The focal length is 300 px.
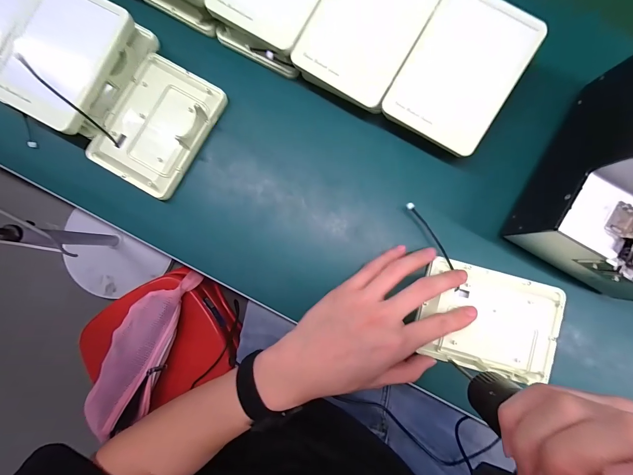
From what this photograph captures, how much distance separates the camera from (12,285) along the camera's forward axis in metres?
0.752

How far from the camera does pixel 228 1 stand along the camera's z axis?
0.293 metres

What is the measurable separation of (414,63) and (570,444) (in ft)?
0.993

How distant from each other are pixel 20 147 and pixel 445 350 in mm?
498

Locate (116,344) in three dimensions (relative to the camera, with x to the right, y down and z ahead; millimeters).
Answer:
(-370, 197, 551)

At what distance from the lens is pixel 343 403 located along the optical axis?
44.2cm

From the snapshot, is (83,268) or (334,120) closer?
(334,120)

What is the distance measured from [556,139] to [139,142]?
42.9cm

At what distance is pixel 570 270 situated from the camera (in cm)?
28.6

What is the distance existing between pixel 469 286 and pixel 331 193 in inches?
6.56

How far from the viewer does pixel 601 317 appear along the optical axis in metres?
0.306

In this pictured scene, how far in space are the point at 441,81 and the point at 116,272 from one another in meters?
1.129

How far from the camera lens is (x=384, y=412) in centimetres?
45.4

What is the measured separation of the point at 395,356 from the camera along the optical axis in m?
0.250

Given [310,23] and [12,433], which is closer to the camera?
[310,23]

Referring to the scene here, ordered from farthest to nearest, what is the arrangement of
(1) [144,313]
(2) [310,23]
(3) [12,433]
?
(3) [12,433], (1) [144,313], (2) [310,23]

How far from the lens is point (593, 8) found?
35.9 cm

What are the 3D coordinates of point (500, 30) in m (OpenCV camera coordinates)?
(0.170, -0.190, 0.275)

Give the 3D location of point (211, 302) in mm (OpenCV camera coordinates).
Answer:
(-224, 139, 636)

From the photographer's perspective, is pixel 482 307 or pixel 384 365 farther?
pixel 482 307

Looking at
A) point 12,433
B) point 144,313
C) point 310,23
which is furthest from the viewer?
point 12,433

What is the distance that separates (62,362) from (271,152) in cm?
110.5

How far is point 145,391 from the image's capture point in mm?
539
